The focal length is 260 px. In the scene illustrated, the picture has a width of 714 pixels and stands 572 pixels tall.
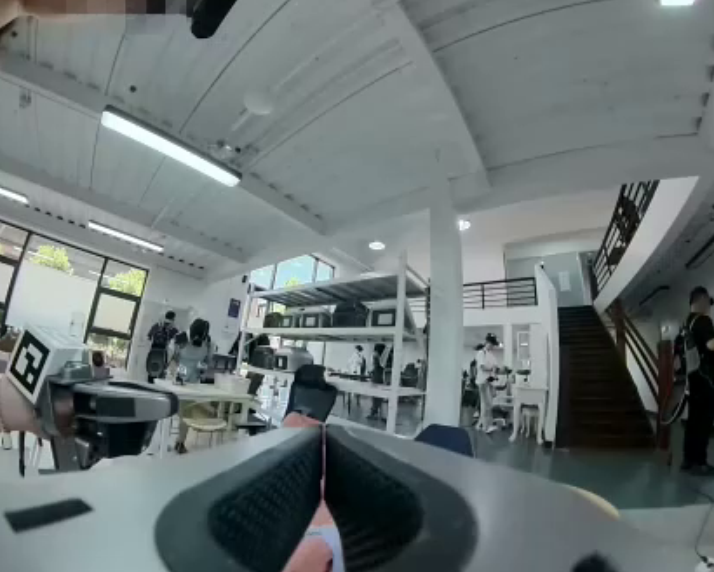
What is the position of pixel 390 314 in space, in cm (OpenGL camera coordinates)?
(25.2, -21.0, -193.3)

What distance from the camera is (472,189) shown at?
7.267 ft

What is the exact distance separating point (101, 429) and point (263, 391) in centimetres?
337.1

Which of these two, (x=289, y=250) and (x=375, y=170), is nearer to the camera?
(x=375, y=170)

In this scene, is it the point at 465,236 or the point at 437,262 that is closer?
the point at 437,262

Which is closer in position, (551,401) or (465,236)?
(551,401)

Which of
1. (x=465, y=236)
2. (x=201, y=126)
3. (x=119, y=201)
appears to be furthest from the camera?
(x=465, y=236)

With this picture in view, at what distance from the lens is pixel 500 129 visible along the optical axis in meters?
1.75

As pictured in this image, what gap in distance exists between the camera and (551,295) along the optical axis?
10.523 ft

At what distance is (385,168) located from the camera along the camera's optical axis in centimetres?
231.5

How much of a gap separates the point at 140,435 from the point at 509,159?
2675mm

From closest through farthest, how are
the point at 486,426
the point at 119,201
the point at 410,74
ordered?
the point at 410,74
the point at 119,201
the point at 486,426

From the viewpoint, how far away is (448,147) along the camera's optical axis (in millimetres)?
1995

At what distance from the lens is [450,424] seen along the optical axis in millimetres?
1758

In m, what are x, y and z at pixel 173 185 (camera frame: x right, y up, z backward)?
(-2.075, 1.187, -2.501)

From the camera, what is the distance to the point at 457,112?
1.49 m

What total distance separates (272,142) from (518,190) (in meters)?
2.10

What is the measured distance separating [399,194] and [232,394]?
2566mm

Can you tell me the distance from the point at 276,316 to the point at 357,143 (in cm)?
187.4

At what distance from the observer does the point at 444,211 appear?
2298 mm

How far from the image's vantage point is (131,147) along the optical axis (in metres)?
1.86

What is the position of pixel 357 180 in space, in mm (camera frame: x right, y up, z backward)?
(22, 1033, -2503)

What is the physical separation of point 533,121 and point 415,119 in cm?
87.7
